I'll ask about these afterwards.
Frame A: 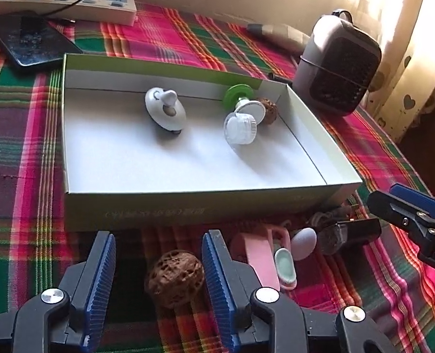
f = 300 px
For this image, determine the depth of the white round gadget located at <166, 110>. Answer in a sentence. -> The depth is 9.0in.
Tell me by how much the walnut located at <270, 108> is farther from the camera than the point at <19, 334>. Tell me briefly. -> Roughly 9.4in farther from the camera.
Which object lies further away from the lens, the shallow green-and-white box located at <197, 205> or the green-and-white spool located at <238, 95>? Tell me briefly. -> the green-and-white spool
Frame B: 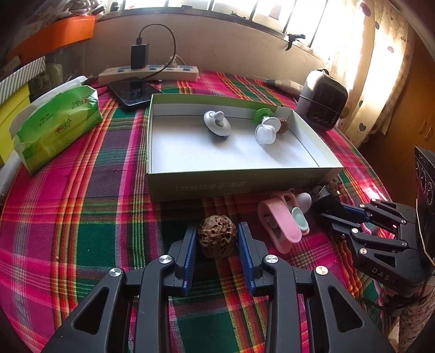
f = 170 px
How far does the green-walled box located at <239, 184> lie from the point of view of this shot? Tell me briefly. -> 5.6in, roughly.
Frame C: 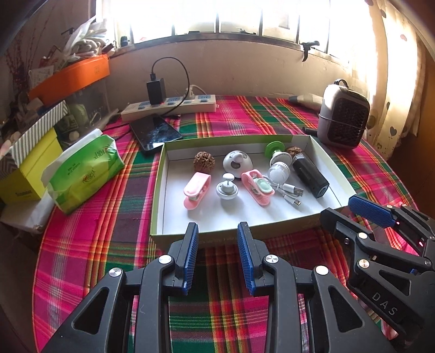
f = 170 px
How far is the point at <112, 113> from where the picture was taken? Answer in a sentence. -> The point at <112, 113> sits about 17.5in away.
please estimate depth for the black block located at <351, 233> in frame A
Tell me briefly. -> 8.3in or so.
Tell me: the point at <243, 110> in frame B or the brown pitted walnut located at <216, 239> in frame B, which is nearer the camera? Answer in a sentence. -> It looks like the brown pitted walnut located at <216, 239> in frame B is nearer.
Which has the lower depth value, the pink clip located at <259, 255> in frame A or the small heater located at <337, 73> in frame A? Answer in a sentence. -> The pink clip is closer to the camera.
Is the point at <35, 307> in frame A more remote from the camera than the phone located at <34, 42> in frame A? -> no
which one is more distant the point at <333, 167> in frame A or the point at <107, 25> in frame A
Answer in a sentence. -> That's the point at <107, 25> in frame A.
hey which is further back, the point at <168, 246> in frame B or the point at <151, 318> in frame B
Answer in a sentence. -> The point at <168, 246> in frame B is deeper.
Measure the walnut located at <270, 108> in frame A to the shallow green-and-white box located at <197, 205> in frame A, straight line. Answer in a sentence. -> My estimate is 6.4in.
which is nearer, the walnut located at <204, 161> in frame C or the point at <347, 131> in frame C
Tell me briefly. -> The walnut located at <204, 161> in frame C, I think.
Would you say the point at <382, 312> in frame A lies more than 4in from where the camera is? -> yes
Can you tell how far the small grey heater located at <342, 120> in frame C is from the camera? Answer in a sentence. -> It's about 9.5in away.
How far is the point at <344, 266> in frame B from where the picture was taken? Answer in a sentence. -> Its depth is about 5.1in.
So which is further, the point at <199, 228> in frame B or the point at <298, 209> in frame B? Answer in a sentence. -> That would be the point at <298, 209> in frame B.
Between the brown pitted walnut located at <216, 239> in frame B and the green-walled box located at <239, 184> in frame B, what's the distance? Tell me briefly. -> Approximately 2.2in.
